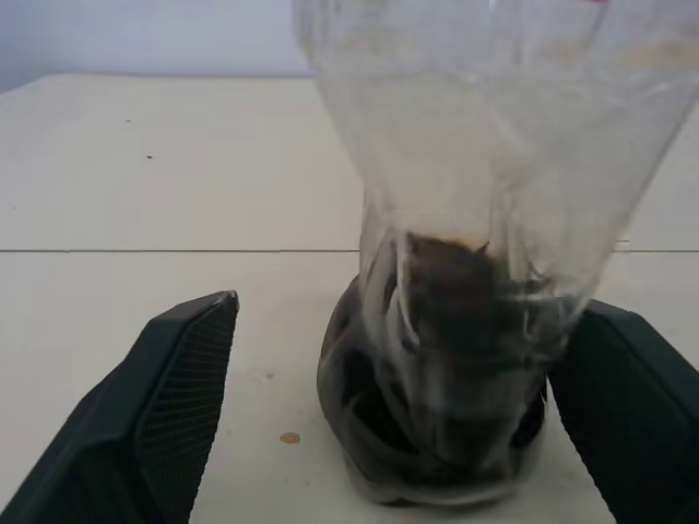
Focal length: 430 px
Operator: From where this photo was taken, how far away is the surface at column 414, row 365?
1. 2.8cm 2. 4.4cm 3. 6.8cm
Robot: 3. 6.8cm
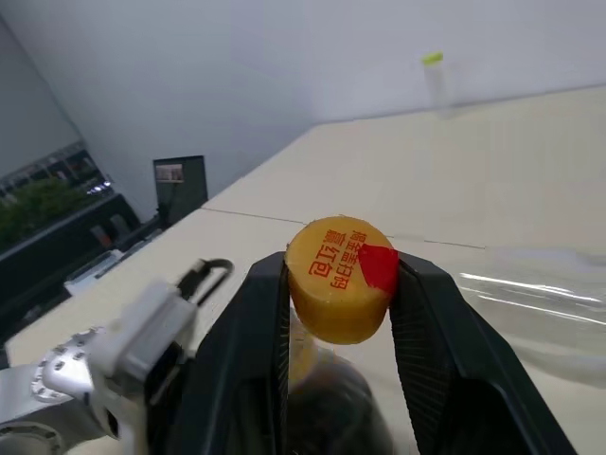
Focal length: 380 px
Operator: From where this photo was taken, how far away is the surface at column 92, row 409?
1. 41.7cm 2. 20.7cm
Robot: 2. 20.7cm
